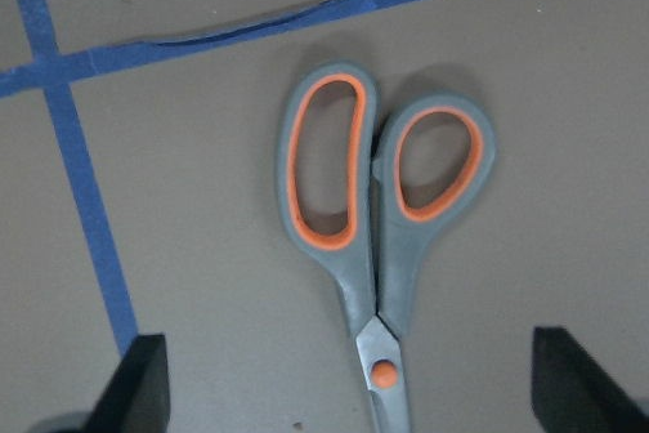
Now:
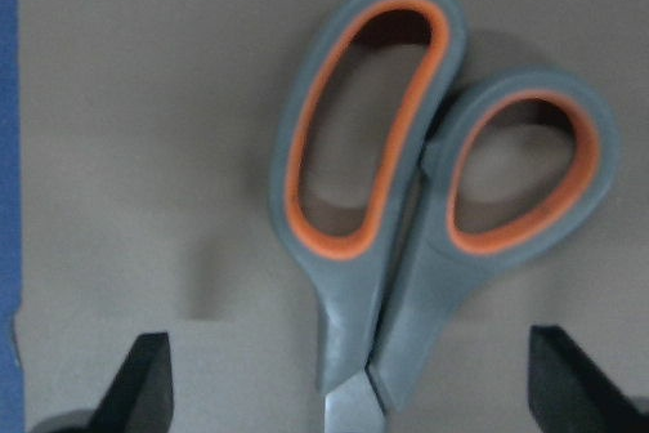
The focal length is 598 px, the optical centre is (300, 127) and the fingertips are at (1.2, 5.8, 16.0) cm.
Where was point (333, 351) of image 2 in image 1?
[351, 309]
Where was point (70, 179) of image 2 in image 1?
[150, 247]
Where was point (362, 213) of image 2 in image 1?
[345, 214]
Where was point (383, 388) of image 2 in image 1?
[391, 323]
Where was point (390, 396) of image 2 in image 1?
[397, 327]
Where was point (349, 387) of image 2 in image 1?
[369, 329]
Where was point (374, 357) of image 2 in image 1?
[379, 305]
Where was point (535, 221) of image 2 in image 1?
[455, 189]
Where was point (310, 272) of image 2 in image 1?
[322, 262]
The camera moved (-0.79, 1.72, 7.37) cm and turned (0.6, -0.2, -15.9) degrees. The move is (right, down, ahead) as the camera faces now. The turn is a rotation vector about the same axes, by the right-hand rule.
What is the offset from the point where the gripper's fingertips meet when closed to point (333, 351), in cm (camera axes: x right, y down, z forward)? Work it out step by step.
In image 1: (351, 309)
Lens distortion: small
Without the rotation = (351, 309) rotated by (-0.6, 0.2, 15.9) degrees = (300, 323)
Parallax in x = 300 - 333 = -33 px
Pixels from centre = 300 - 300 = 0 px
Depth = (focal length × move right - pixels from centre × move ahead) / parallax = (598 × (-0.79) - 0 × 7.37) / (-33) = (-472.42 - 0) / (-33) = -472.42 / (-33) = 14.3 cm
Right of the camera = (x - centre x) × depth / focal length = (333 - 300) × 14.3 / 598 = 0.8 cm
Down from the camera = (y - centre y) × depth / focal length = (351 - 127) × 14.3 / 598 = 5.4 cm
Offset = (right, down, depth) - fingertips = (0.8, 5.4, 14.3) - (1.2, 5.8, 16.0) = (-0.4, -0.4, -1.7) cm
Would closing now pinch that exact spot? yes
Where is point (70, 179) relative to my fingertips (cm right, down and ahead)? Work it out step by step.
In image 1: (150, 247)
Lens distortion: small
Without the rotation = (150, 247) rotated by (-0.6, 0.2, 15.9) degrees = (124, 208)
Parallax in x = 124 - 70 = 54 px
Pixels from centre = 124 - 300 = -176 px
Depth = (focal length × move right - pixels from centre × move ahead) / parallax = (598 × (-0.79) - (-176) × 7.37) / 54 = (-472.42 - (-1297.12)) / 54 = 824.7 / 54 = 15.3 cm
Right of the camera = (x - centre x) × depth / focal length = (70 - 300) × 15.3 / 598 = -5.9 cm
Down from the camera = (y - centre y) × depth / focal length = (179 - 127) × 15.3 / 598 = 1.3 cm
Offset = (right, down, depth) - fingertips = (-5.9, 1.3, 15.3) - (1.2, 5.8, 16.0) = (-7.1, -4.5, -0.7) cm
Would closing now pinch that exact spot? no
